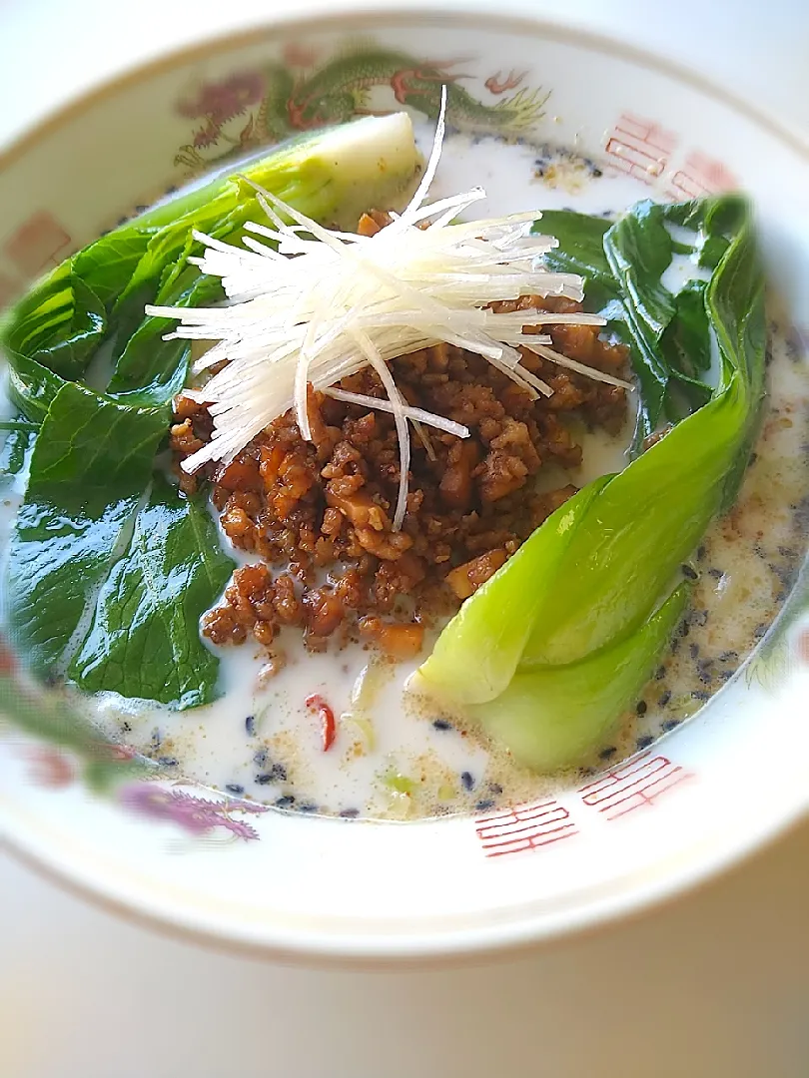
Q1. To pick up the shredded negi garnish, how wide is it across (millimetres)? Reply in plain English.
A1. I'd say 88 millimeters.

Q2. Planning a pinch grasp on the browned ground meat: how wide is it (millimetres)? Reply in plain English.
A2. Roughly 84 millimeters.

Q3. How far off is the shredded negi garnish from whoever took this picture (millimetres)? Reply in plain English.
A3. 287 millimeters from the camera.

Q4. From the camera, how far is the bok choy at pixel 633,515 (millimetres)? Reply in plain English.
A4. Somewhere near 284 millimeters.

